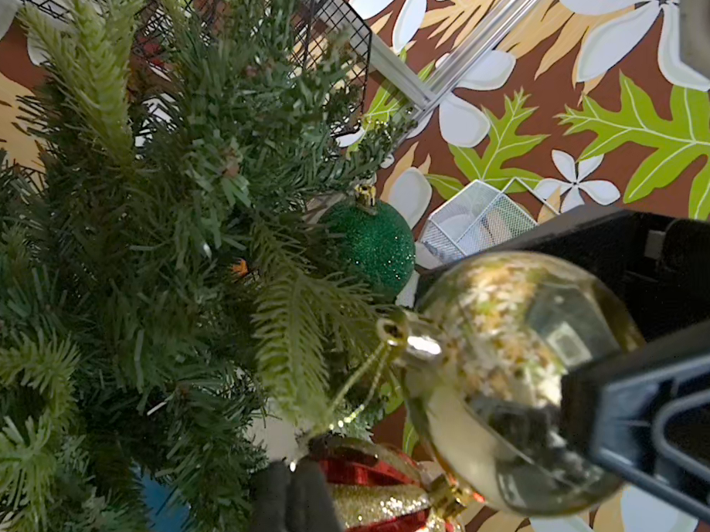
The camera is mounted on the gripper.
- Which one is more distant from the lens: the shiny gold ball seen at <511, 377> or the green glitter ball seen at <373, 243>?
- The green glitter ball is more distant.
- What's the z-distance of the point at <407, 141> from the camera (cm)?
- Roughly 91 cm.
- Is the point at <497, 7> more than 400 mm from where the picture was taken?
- yes
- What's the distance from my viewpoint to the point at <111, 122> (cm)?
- Around 17 cm.
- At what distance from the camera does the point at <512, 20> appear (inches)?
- 33 in or so.
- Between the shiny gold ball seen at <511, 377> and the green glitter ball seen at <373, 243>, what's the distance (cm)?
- About 15 cm.
